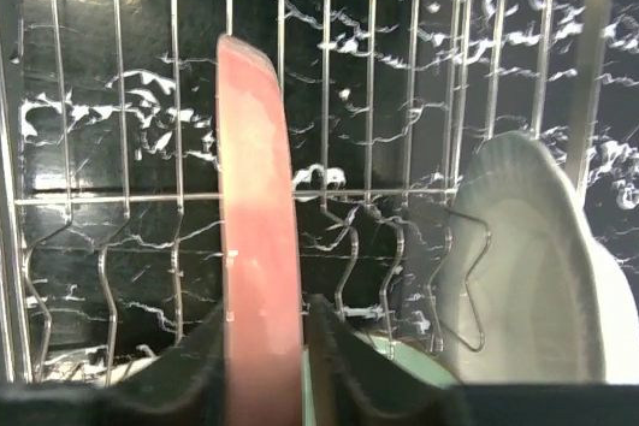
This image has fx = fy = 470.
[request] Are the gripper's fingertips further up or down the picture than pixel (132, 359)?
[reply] up
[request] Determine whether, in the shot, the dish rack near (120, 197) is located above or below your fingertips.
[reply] above
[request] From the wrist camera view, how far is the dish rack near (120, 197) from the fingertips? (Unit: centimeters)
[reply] approx 17 cm
